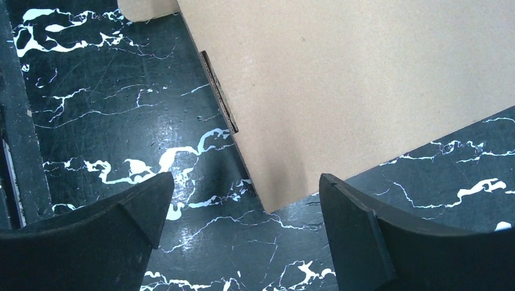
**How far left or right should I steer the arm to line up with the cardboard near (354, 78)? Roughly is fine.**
right 8 centimetres

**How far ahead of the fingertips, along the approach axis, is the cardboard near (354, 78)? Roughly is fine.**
approximately 7 centimetres

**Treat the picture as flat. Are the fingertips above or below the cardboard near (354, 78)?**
below

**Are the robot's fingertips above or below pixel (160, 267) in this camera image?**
above

